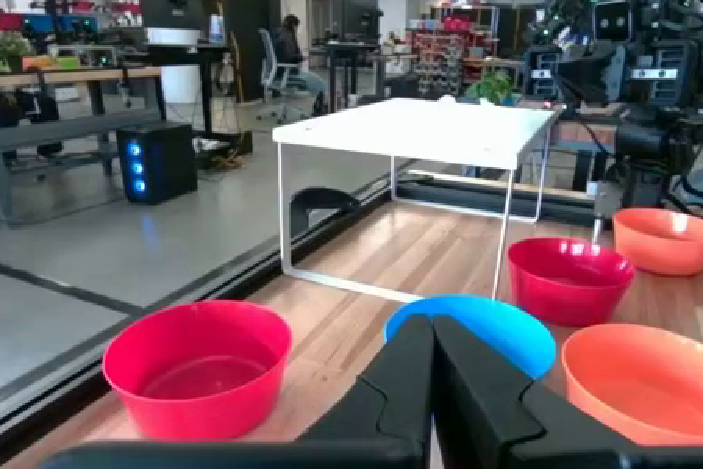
If I push the red bowl at (569, 271) from its right side, will it move toward the centre or away from the centre of the photo? Format: JSON
=> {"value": "toward the centre"}
With pixel x increasing to the right, is the orange mini bowl at (656, 383)'s x-coordinate minus the image centre's x positive or negative? Format: JSON
=> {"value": "positive"}
